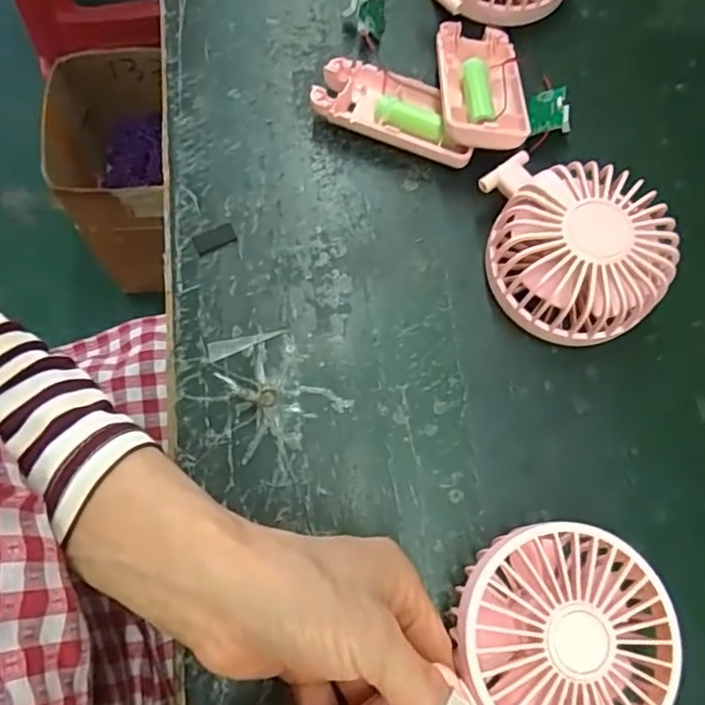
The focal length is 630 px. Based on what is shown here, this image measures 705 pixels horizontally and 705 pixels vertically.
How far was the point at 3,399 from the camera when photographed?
0.25 m

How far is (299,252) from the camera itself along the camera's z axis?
0.34m

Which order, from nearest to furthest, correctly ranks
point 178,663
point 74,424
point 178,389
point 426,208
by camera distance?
point 74,424 < point 178,663 < point 178,389 < point 426,208

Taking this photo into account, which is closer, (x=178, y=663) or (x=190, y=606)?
(x=190, y=606)

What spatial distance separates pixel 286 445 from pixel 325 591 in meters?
0.10

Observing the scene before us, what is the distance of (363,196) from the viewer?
0.35 metres

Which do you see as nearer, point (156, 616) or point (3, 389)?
point (156, 616)

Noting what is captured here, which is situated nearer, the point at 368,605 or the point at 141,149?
the point at 368,605

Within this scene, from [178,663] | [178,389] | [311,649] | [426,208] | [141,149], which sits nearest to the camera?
[311,649]

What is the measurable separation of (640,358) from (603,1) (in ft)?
0.76

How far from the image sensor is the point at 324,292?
33.5cm

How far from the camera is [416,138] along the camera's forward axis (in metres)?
0.34

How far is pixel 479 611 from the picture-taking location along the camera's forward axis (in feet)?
0.81

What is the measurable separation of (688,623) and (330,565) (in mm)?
183

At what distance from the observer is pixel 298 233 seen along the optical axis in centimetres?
34.3

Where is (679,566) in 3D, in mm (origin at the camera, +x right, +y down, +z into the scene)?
(156, 102, 300)

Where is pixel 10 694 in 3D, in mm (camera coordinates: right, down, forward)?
(-104, 104, 191)

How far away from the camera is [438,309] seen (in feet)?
1.09

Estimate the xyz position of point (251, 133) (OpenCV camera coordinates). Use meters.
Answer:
(-0.058, -0.126, 0.360)

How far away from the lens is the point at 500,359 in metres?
0.33

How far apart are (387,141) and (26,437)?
233 millimetres

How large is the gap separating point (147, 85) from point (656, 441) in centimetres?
79.8

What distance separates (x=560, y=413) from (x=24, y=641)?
0.25 metres
